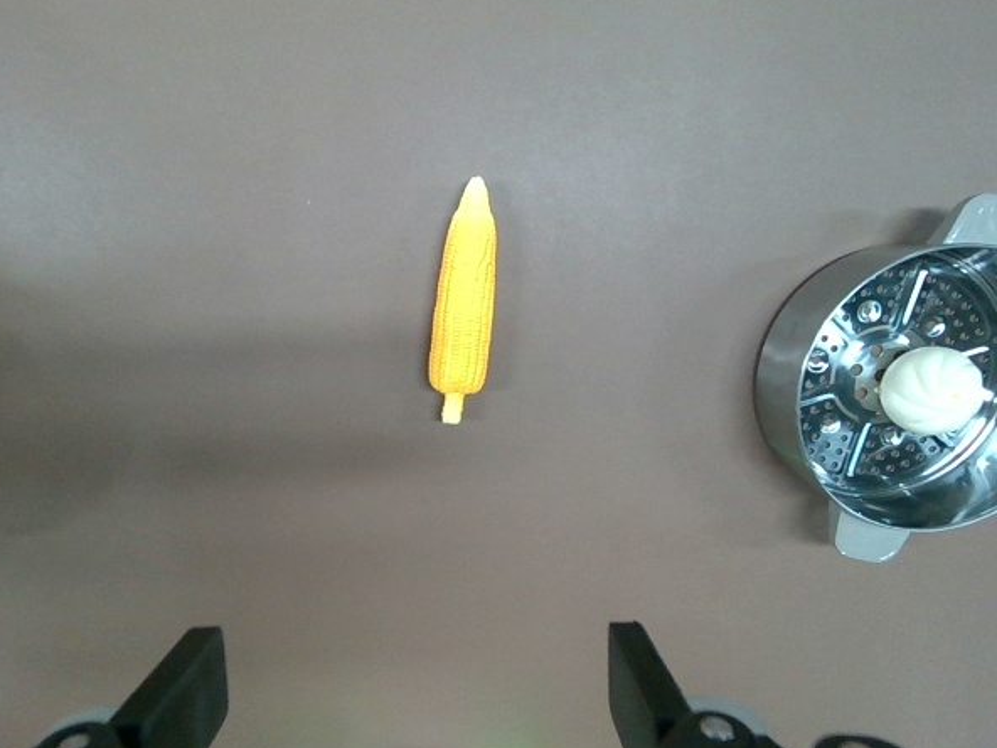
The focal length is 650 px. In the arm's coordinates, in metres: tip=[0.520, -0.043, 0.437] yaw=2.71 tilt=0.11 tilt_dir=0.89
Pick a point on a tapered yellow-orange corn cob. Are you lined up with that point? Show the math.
Tapered yellow-orange corn cob: at (463, 300)
Spot straight below the gripper: (456, 362)
Error right in the image ≈ 0.007 m
Error up in the image ≈ 0.053 m
Image right, in the arm's axes = (cos(yaw), sin(yaw)) = (cos(2.71), sin(2.71)) = (-0.908, 0.418)
Image up, in the arm's axes = (-sin(yaw), cos(yaw)) = (-0.418, -0.908)
Move = error right * image right + error up * image up = 0.007 * (-0.908, 0.418) + 0.053 * (-0.418, -0.908) = (-0.029, -0.045) m
Goal = tip + move = (0.520, -0.043) + (-0.029, -0.045) = (0.491, -0.088) m
Length of the move = sqrt((-0.029)^2 + (-0.045)^2) = 0.054 m
Lined up (within 0.02 m)? 0.054 >= 0.02, so no
